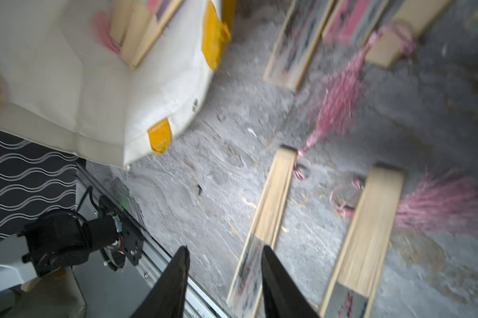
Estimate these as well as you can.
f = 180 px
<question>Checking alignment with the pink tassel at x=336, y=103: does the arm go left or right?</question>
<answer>Right</answer>
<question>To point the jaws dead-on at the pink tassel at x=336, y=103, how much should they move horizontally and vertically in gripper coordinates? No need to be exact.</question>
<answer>4 inches to the right, then 2 inches up</answer>
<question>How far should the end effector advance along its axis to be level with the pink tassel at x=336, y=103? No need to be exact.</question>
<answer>4 inches</answer>
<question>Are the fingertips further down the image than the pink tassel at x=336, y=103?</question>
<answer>Yes</answer>
